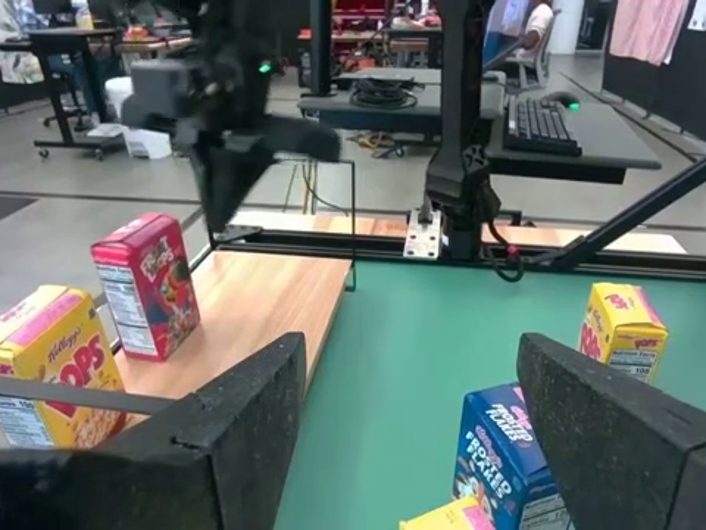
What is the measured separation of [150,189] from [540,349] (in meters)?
3.606

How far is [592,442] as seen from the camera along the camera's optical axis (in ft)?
0.247

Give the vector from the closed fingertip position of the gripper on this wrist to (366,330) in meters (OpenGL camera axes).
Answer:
(0.003, -0.057, -0.456)

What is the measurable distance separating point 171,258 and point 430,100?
800 millimetres

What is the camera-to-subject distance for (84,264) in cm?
246.4

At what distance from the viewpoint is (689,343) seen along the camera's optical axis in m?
0.529

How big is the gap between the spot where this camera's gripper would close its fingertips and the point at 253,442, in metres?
0.047

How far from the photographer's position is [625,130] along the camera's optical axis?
1.136 meters

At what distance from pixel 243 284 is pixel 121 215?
2.725 m

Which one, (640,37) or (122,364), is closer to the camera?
(122,364)

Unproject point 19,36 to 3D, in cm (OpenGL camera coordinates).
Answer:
(-276.3, 189.8, -403.7)

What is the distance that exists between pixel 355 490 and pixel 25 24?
4766mm

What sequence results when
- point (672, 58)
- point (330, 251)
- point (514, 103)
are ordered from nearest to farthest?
point (330, 251), point (514, 103), point (672, 58)

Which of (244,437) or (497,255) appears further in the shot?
(497,255)

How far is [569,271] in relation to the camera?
0.663 m

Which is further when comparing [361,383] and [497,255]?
[497,255]

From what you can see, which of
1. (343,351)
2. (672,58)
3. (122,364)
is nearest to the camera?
(122,364)

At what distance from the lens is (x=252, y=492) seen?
73 mm

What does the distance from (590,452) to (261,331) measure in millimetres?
448

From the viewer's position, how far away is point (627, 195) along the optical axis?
3054mm

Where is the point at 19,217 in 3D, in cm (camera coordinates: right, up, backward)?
(-202.0, 29.0, -294.4)

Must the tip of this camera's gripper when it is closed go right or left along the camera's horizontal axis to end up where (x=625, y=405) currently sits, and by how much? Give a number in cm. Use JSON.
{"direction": "right", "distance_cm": 2.6}

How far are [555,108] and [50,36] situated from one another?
3.842 meters

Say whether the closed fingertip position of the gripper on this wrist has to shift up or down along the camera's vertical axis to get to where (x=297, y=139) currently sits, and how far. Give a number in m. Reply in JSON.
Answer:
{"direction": "up", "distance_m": 0.108}

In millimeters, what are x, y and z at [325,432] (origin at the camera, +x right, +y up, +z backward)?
(-25, -153, -435)

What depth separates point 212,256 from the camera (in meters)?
0.651

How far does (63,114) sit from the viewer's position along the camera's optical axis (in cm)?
391.4
